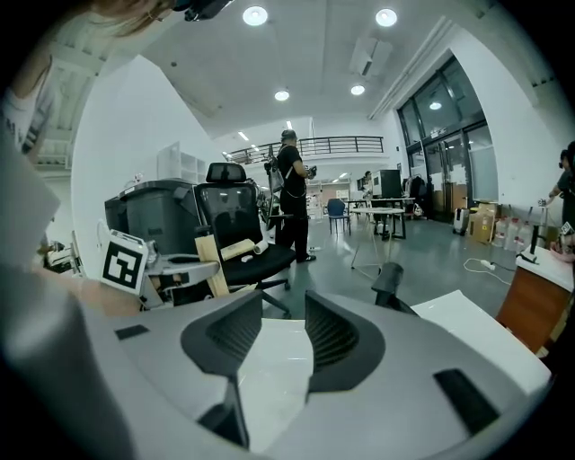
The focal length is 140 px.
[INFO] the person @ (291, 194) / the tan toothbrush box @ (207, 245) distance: 1.21 metres
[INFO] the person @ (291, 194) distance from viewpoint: 1.37 metres
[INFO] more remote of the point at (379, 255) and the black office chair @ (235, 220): the point at (379, 255)
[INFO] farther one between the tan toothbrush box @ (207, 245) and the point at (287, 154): the point at (287, 154)
